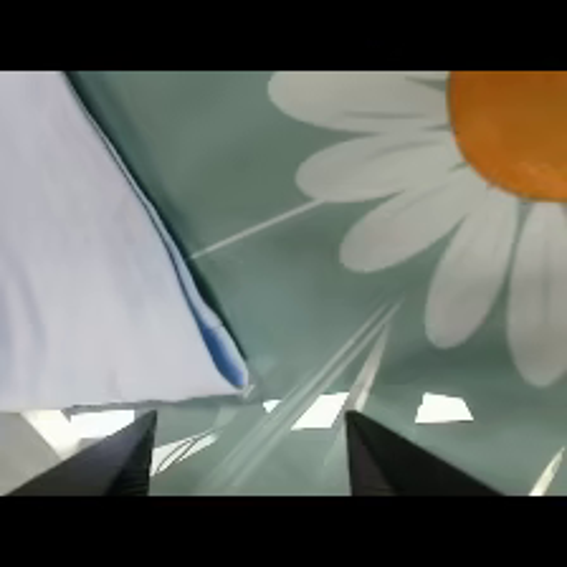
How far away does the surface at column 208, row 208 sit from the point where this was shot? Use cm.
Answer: 16.6
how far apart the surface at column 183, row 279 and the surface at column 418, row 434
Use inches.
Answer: 3.4
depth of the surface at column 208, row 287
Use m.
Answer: 0.184
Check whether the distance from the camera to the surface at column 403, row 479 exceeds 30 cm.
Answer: No.
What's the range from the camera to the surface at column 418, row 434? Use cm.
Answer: 16.2
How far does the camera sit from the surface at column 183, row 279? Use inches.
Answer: 7.5
